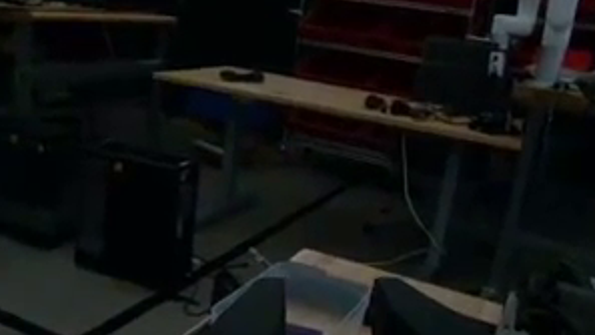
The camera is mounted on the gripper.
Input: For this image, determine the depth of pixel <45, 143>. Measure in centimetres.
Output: 280.9 cm
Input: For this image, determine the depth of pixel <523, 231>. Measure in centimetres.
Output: 274.7 cm
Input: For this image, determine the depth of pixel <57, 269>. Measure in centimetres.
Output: 268.5 cm
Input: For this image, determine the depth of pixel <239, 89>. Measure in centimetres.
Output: 305.9 cm
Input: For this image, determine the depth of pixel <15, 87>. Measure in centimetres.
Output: 334.9 cm
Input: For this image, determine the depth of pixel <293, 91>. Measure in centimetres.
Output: 316.0 cm
